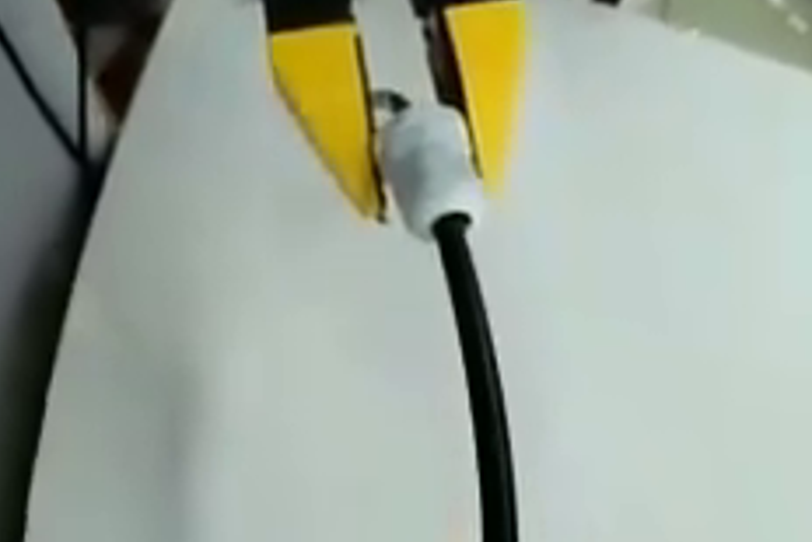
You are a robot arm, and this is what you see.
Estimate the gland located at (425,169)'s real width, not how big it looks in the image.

1.9 cm

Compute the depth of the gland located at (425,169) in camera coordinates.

15.9 cm

